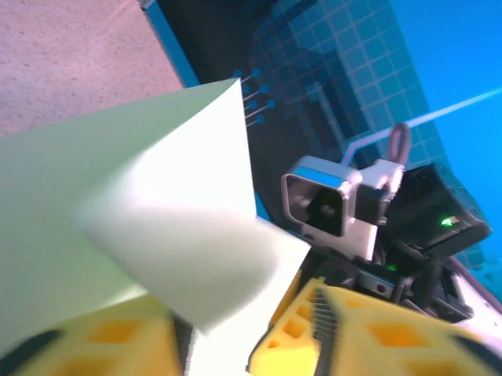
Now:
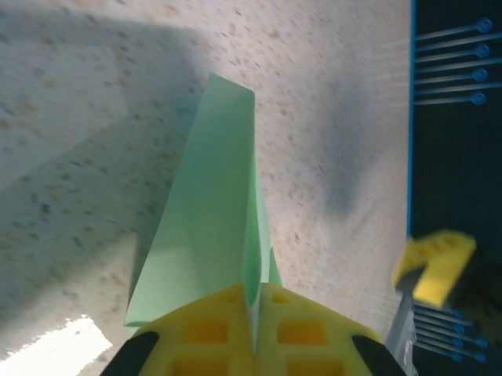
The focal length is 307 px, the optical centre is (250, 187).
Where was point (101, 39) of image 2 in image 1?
out of view
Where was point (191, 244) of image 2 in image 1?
out of view
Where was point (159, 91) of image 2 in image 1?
out of view
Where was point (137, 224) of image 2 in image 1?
out of view
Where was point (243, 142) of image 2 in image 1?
out of view
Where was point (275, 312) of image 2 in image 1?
on the gripper
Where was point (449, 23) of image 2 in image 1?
[219, 78]
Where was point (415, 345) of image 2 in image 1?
hidden
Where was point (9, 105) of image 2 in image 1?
out of view
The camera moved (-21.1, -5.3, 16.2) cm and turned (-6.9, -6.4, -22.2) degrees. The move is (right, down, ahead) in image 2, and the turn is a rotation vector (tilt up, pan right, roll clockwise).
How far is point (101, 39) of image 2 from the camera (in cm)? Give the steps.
Match in image 1: out of view, so can't triangulate
Estimated depth ≈ 9.7 cm
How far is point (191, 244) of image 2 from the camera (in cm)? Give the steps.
Match in image 1: out of view, so can't triangulate
Estimated depth ≈ 12.8 cm
